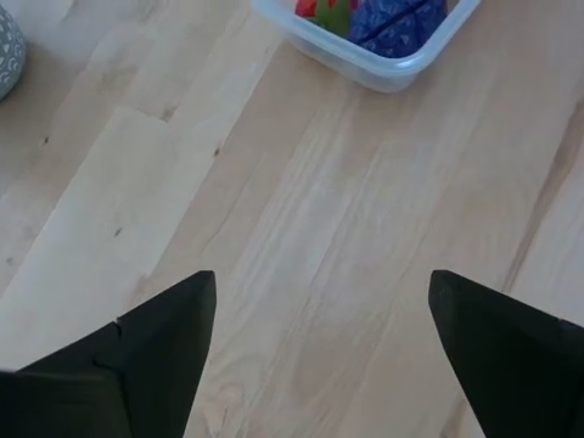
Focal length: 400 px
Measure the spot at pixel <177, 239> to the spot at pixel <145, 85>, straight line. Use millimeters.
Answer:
About 120 mm.
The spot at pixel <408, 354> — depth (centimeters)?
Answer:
About 20.9 cm.
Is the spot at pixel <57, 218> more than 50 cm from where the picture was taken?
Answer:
No.
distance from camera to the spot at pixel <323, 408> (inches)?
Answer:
About 8.2 in.
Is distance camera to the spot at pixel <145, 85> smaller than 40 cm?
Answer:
Yes.
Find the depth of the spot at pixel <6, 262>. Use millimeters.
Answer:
About 269 mm.
